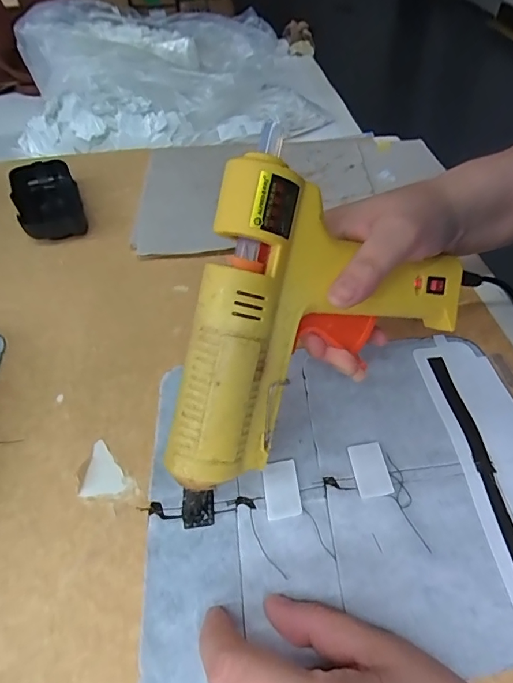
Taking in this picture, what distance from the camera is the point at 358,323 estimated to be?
0.855 feet

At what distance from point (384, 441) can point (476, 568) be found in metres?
0.08

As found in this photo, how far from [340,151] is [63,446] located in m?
0.41

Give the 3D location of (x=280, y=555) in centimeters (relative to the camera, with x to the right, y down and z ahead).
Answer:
(1.3, 11.0, 22.7)

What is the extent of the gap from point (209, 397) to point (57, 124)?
55.5cm

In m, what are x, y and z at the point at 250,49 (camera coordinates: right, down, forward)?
(-0.005, -0.431, 0.679)

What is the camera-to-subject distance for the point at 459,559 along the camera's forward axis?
21.4 cm

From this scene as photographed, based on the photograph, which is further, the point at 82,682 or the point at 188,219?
the point at 188,219

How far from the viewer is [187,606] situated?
0.716 feet

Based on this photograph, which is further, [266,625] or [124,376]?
[124,376]

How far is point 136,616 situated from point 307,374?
0.17 meters

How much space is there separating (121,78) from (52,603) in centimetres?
61.2

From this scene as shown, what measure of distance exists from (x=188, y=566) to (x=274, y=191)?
19.1 centimetres

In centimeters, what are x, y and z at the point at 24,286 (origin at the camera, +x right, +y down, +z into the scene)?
(-18.3, -4.3, 38.4)

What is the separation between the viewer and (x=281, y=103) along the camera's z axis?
0.68 m

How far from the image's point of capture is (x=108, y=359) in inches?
13.04

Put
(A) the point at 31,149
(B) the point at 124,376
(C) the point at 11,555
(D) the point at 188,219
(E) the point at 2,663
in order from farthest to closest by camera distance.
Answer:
1. (A) the point at 31,149
2. (D) the point at 188,219
3. (B) the point at 124,376
4. (C) the point at 11,555
5. (E) the point at 2,663

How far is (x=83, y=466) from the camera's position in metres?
0.27

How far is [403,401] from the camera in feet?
0.92

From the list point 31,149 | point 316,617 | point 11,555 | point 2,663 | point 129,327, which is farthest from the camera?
point 31,149

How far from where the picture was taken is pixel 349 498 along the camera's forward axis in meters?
0.24

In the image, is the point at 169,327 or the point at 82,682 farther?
the point at 169,327

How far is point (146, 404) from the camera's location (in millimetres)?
303
